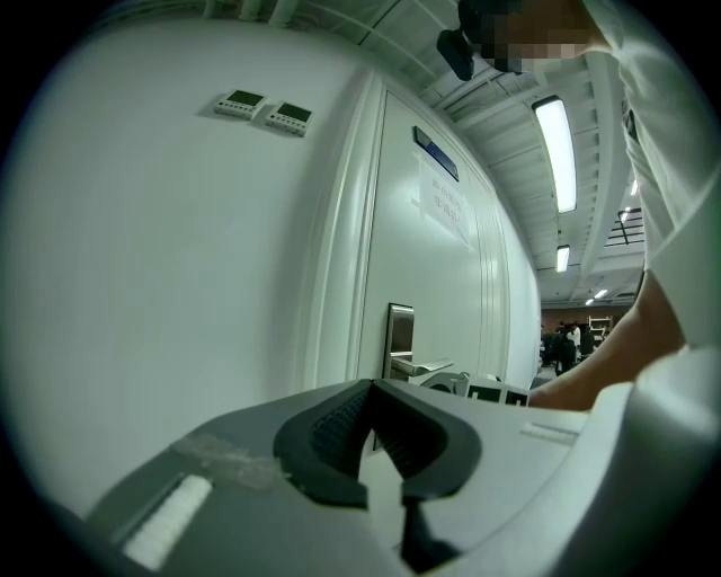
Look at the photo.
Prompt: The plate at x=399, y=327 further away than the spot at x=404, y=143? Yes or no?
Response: No.

